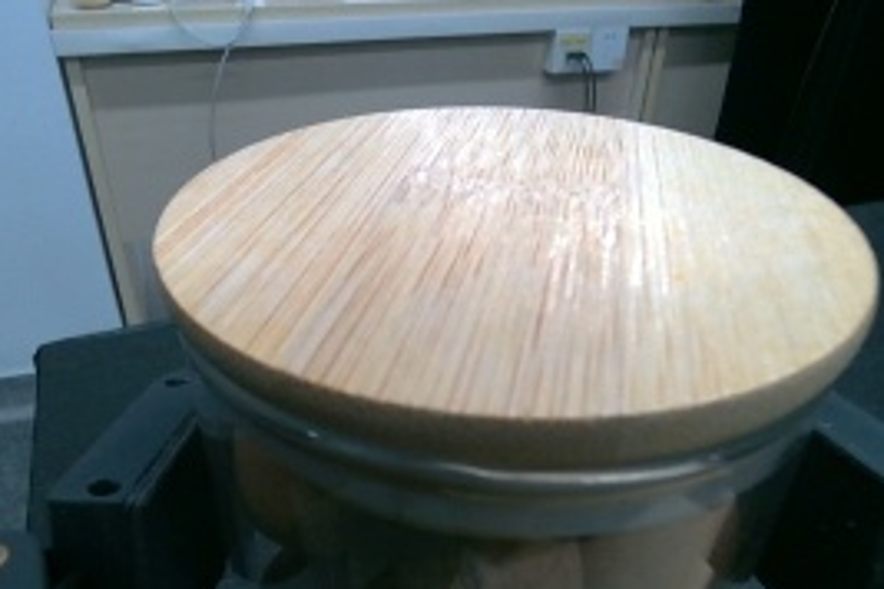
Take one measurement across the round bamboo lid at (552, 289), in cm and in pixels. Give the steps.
True span ≈ 6.2 cm
Edge pixels: (167, 289), (875, 289)
Span in pixels = 875 - 167 = 708 px
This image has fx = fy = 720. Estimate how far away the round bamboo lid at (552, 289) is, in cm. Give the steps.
Distance = focal length * true span / span in pixels = 720 * 6.2 / 708 = 6.3 cm
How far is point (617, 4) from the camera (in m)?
1.516
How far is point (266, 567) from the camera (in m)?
0.071
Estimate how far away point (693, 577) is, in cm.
6.3
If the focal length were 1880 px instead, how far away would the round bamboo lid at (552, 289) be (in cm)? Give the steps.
Distance = focal length * true span / span in pixels = 1880 * 6.2 / 708 = 16.5 cm
